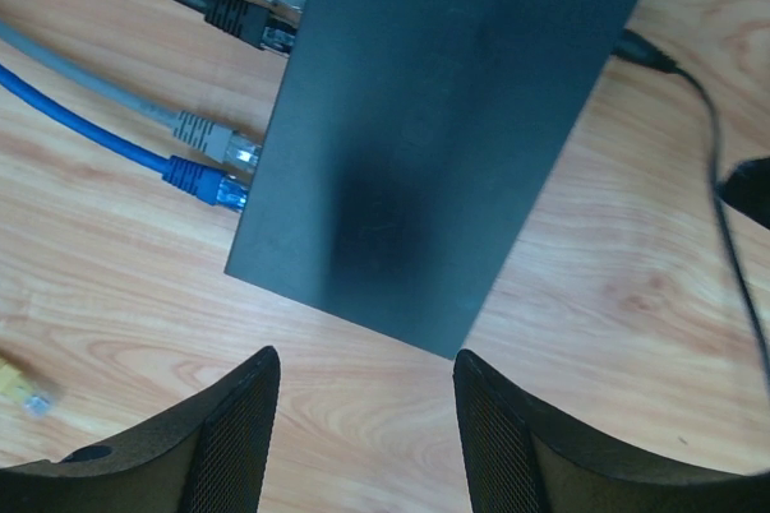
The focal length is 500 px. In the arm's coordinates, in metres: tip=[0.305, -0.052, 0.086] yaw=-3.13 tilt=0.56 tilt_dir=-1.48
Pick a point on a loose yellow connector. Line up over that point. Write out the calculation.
Loose yellow connector: pixel (4, 380)
Where the gripper would land: (373, 311)
Error right in the picture ≈ -0.177 m
Error up in the picture ≈ -0.045 m
Picture right, in the arm's axes = (cos(yaw), sin(yaw)) = (cos(-3.13), sin(-3.13)) = (-1.000, -0.012)
Picture up, in the arm's axes = (-sin(yaw), cos(yaw)) = (0.012, -1.000)
Move = error right × picture right + error up × picture up = -0.177 × (-1.000, -0.012) + (-0.045) × (0.012, -1.000) = (0.176, 0.047) m
New position = tip + move = (0.305, -0.052) + (0.176, 0.047) = (0.481, -0.005) m
Length of the move = √(0.176² + 0.047²) = 0.182 m
Lined up before the move (within 0.02 m)? 0.182 ≥ 0.02, so no
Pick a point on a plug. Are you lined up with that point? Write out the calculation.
Plug: pixel (636, 47)
Where the gripper would land: (373, 311)
Error right in the picture ≈ 0.088 m
Error up in the picture ≈ 0.095 m
Picture right, in the arm's axes = (cos(yaw), sin(yaw)) = (cos(-3.13), sin(-3.13)) = (-1.000, -0.012)
Picture up, in the arm's axes = (-sin(yaw), cos(yaw)) = (0.012, -1.000)
Move = error right × picture right + error up × picture up = 0.088 × (-1.000, -0.012) + 0.095 × (0.012, -1.000) = (-0.087, -0.096) m
New position = tip + move = (0.305, -0.052) + (-0.087, -0.096) = (0.218, -0.148) m
Length of the move = √((-0.087)² + (-0.096)²) = 0.130 m
Lined up (within 0.02 m)? 0.130 ≥ 0.02, so no
